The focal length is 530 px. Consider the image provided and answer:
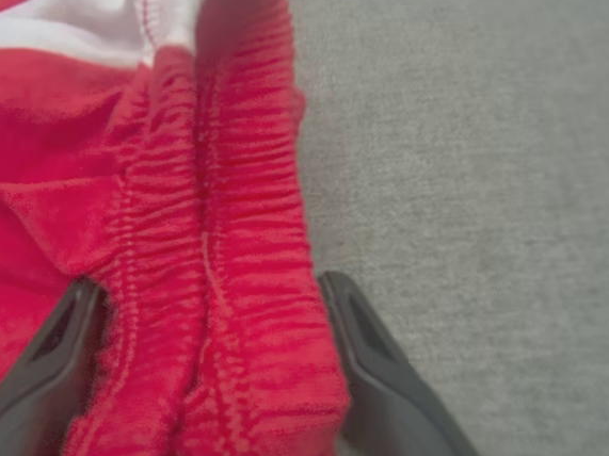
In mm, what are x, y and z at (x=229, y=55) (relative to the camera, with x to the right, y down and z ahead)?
(-14, -33, 98)

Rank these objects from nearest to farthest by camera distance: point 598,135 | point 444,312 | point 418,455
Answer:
1. point 418,455
2. point 444,312
3. point 598,135

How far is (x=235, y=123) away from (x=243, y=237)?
0.86 inches

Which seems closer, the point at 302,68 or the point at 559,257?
the point at 559,257

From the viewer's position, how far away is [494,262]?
98 millimetres

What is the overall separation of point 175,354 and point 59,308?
2.2 centimetres

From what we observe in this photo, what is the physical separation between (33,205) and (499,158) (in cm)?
9.1

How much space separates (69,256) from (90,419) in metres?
0.029

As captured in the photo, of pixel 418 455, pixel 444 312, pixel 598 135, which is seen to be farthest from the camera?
pixel 598 135

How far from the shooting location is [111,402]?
7.8cm

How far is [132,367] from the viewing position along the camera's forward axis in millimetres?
81

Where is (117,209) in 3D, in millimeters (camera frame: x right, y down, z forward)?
(-34, -3, 91)

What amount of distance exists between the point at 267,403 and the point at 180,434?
0.044 ft

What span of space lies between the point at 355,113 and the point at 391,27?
34 mm

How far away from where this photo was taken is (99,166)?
0.097 meters

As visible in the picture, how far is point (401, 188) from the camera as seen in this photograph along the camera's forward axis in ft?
0.355

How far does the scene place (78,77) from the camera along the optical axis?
0.326 feet

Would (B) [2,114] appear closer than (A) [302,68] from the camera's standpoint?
Yes

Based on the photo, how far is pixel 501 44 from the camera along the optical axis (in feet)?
0.435

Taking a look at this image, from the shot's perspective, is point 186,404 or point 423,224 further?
point 423,224

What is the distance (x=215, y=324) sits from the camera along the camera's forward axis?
8.4cm

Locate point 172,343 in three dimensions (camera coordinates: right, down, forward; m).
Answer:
(-0.021, 0.018, 0.082)

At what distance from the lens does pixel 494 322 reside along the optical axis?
92 mm
